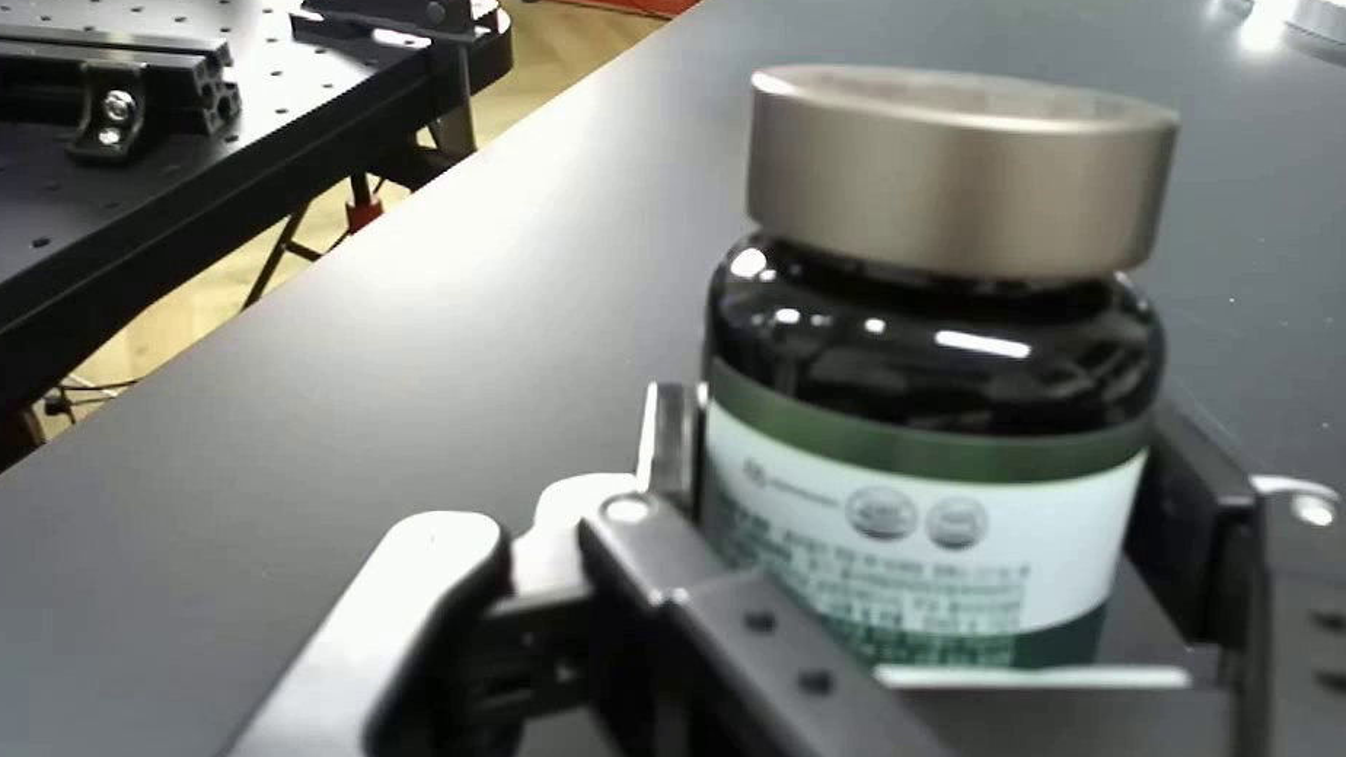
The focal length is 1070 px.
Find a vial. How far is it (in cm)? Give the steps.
Position in the image: (934, 337)
Edges: (706, 355), (1160, 381)
Size in the image = √((1160 − 706)² + (381 − 355)²) = 455 px
Actual size ≈ 5.6 cm
Depth = focal length × actual size / size in the image = 1070 × 5.6 / 455 = 13.2 cm
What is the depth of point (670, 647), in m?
0.10
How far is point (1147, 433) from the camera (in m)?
0.13
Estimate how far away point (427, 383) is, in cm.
32.7
